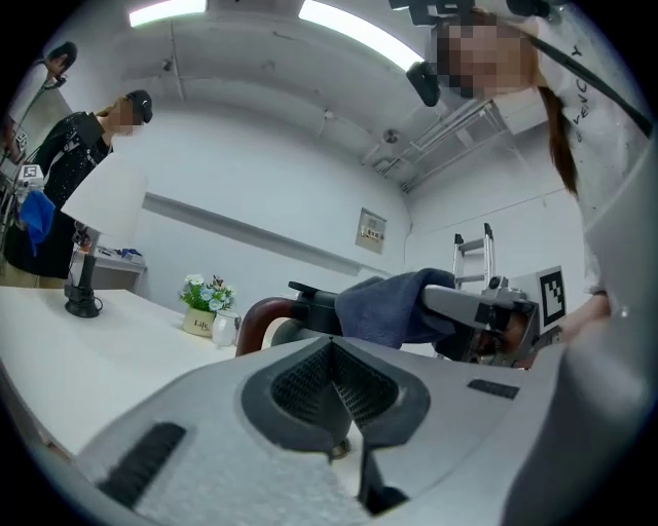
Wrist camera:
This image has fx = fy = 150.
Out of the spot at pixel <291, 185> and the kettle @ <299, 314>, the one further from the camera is the spot at pixel <291, 185>.
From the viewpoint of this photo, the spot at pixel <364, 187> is 226cm away.
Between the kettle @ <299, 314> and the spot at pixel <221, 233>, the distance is 176cm.
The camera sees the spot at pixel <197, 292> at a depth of 38cm.
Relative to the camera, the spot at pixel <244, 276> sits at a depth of 152cm.
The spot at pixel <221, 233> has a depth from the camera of 147cm.
